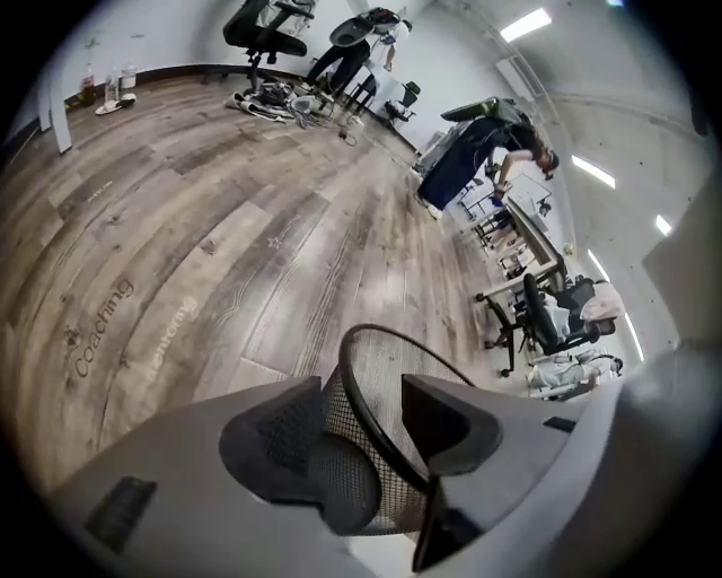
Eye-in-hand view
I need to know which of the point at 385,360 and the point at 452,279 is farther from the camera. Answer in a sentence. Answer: The point at 452,279 is further away.
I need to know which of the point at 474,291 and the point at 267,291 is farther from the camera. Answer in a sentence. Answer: The point at 474,291 is further away.
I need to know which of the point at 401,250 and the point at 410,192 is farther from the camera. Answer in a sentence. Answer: The point at 410,192 is further away.
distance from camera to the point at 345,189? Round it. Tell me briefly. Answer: Somewhere near 0.72 m.
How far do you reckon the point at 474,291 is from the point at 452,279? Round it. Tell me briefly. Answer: Around 0.44 m.
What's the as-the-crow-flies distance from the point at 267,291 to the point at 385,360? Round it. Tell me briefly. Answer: Estimated: 0.35 m.
